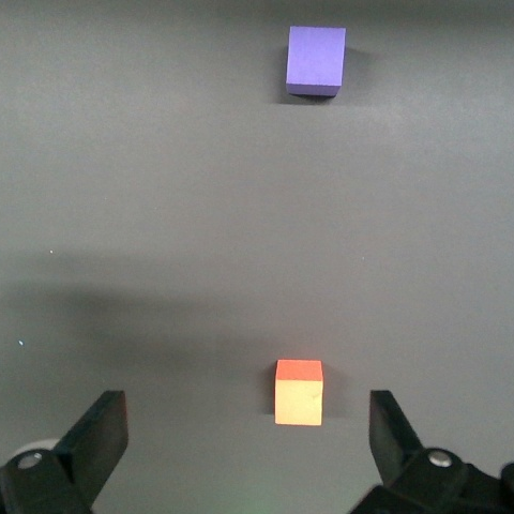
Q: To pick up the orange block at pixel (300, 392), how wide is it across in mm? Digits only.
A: 61
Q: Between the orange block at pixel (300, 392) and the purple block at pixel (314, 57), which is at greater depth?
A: orange block
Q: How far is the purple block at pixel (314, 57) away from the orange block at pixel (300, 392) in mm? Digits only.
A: 397
